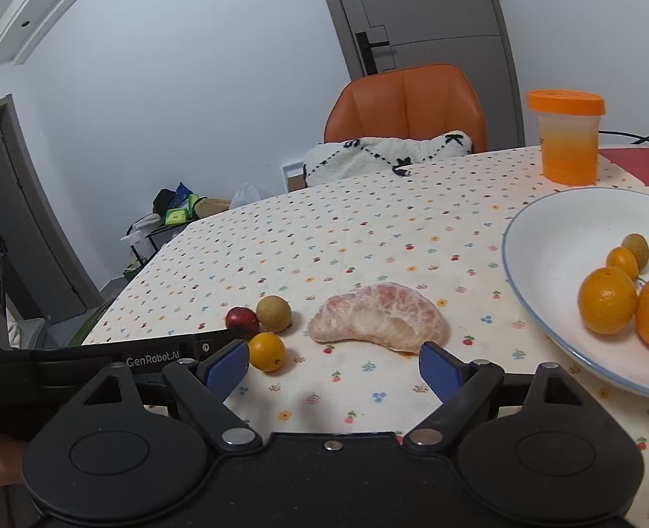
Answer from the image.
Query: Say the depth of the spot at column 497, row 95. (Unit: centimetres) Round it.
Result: 130 cm
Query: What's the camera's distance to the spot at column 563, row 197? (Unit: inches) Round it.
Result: 8 in
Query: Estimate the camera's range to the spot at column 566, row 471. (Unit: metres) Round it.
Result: 0.04 m
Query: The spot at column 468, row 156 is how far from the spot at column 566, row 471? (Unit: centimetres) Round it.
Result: 48 cm
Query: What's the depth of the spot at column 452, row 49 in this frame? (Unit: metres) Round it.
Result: 1.22 m
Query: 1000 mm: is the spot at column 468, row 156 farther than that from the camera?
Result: nope
